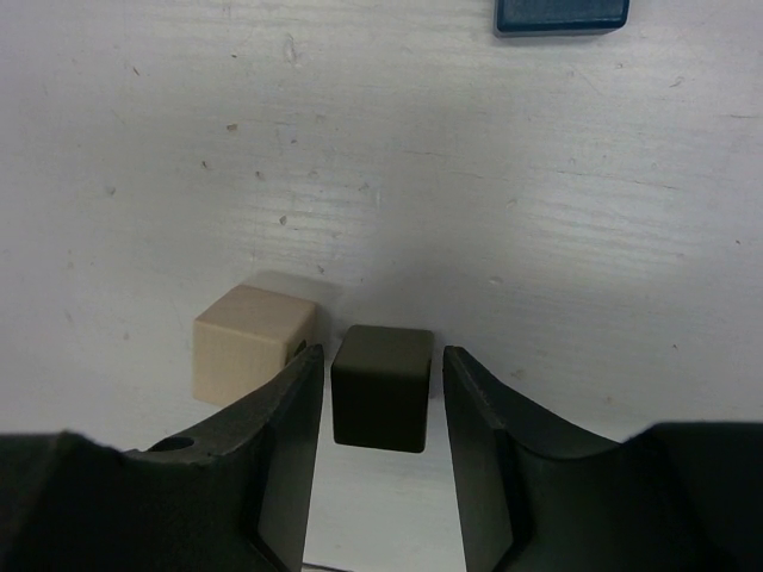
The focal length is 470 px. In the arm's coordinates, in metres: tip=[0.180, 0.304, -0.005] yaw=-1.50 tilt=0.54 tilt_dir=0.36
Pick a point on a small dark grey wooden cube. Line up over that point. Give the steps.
Small dark grey wooden cube: pixel (382, 389)
Going straight down, the gripper lands at: (386, 349)
Gap right in the image ≈ 0.002 m
Gap up in the image ≈ -0.003 m
Image right, in the arm's axes = (cos(yaw), sin(yaw)) = (cos(-1.50), sin(-1.50)) = (0.071, -0.997)
Image up, in the arm's axes = (-sin(yaw), cos(yaw)) = (0.997, 0.071)
Move = gap right × image right + gap up × image up = 0.002 × (0.071, -0.997) + (-0.003) × (0.997, 0.071) = (-0.003, -0.002) m
Target = tip + move = (0.180, 0.304) + (-0.003, -0.002) = (0.177, 0.302) m
Distance to move = √((-0.003)² + (-0.002)²) = 0.004 m
Lined up to begin with (within 0.02 m)? 0.004 < 0.02, so yes
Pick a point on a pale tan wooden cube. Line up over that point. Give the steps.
Pale tan wooden cube: pixel (249, 340)
Going straight down, the gripper lands at: (386, 349)
Gap right in the image ≈ -0.036 m
Gap up in the image ≈ 0.010 m
Image right, in the arm's axes = (cos(yaw), sin(yaw)) = (cos(-1.50), sin(-1.50)) = (0.071, -0.997)
Image up, in the arm's axes = (-sin(yaw), cos(yaw)) = (0.997, 0.071)
Move = gap right × image right + gap up × image up = -0.036 × (0.071, -0.997) + 0.010 × (0.997, 0.071) = (0.007, 0.037) m
Target = tip + move = (0.180, 0.304) + (0.007, 0.037) = (0.187, 0.341) m
Distance to move = √(0.007² + 0.037²) = 0.038 m
Lined up to begin with (within 0.02 m)? 0.038 ≥ 0.02, so no
